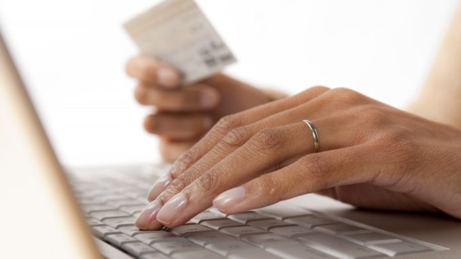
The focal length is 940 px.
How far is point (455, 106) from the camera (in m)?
0.68
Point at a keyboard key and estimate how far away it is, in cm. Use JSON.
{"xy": [370, 238], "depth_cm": 42.4}
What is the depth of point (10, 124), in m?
0.34
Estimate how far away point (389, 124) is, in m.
0.49
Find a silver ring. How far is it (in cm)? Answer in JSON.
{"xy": [313, 134], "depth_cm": 47.8}
